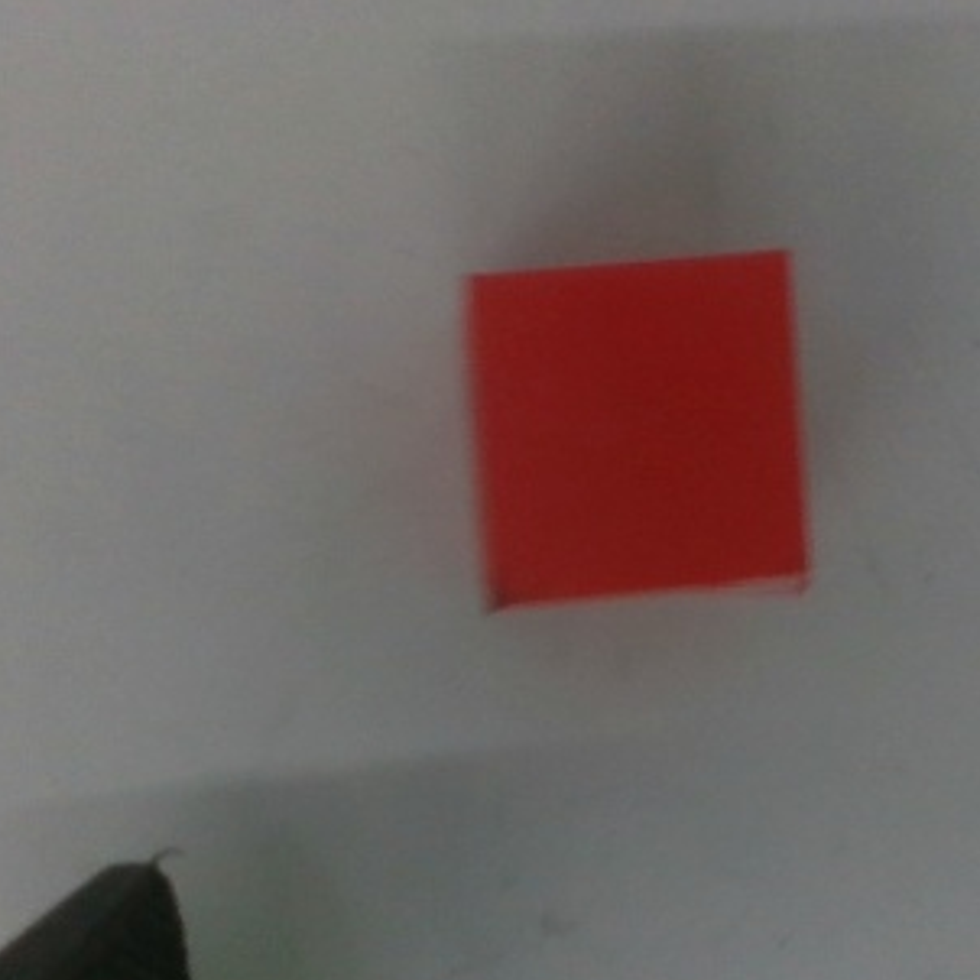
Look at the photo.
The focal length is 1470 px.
[INFO] the red cube at column 640, row 433 est. width: 5.0 cm
[INFO] distance from camera to the red cube at column 640, row 433: 21.9 cm
